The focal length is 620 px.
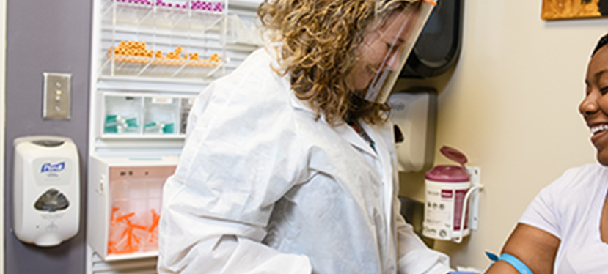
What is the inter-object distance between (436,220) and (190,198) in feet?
3.72

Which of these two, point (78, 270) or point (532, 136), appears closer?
point (532, 136)

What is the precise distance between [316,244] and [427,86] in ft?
4.21

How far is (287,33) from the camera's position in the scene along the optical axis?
1.20 meters

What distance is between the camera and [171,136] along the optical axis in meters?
2.22

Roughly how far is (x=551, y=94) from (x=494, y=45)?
1.05 ft

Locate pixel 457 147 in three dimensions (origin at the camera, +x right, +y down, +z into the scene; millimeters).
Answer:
(555, 38, 2183)

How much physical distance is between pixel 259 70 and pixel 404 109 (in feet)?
3.97

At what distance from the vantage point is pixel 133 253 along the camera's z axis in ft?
6.76

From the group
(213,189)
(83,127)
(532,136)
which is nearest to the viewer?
(213,189)

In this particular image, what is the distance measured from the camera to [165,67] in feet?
7.07

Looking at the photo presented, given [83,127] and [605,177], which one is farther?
[83,127]

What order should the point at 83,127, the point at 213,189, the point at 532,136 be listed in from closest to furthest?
the point at 213,189 → the point at 532,136 → the point at 83,127

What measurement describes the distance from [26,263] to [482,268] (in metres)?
1.52

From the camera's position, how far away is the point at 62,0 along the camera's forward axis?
6.93 ft

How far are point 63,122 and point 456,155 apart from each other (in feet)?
4.34

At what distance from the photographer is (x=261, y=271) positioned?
3.61 ft

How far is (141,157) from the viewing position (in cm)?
221

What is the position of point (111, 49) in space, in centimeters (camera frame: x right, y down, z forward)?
(-61, -28, 205)

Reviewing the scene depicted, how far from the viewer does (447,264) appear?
1555 millimetres

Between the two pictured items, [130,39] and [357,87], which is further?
[130,39]

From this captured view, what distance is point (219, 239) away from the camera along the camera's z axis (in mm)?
1096

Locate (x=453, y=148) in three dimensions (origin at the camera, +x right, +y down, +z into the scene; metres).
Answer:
(0.54, 0.04, 2.18)
